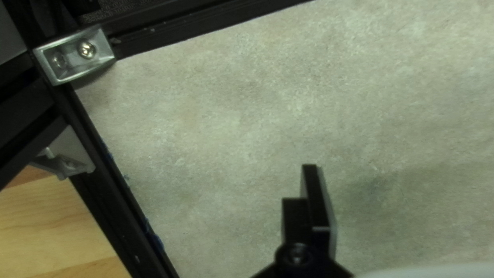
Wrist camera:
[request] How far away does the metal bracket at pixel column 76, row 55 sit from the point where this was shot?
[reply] I'd say 21.4 cm.
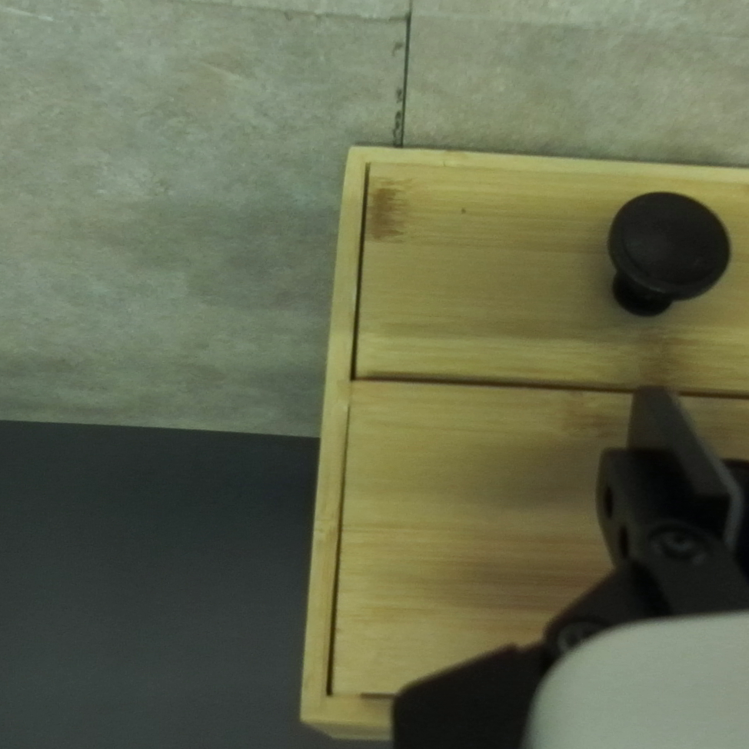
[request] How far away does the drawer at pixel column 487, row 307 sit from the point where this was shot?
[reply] I'd say 21.8 cm.
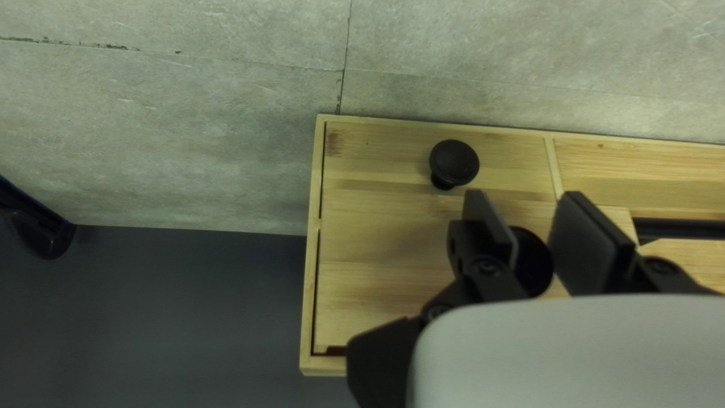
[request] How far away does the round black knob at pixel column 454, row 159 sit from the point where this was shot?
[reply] I'd say 22.8 cm.
